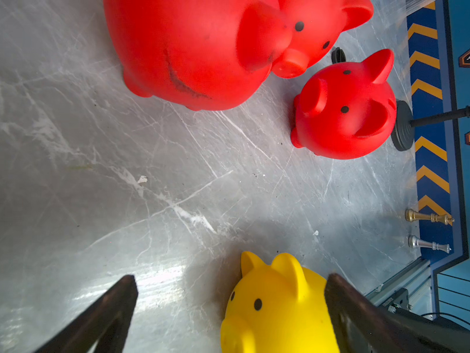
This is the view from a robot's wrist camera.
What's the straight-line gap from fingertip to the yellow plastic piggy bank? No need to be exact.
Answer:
Approx. 3 in
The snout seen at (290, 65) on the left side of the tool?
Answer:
No
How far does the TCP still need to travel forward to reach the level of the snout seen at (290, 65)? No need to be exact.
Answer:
Approx. 6 in
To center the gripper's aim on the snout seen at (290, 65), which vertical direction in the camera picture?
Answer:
Up
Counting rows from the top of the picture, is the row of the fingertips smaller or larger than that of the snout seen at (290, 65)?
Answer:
Larger
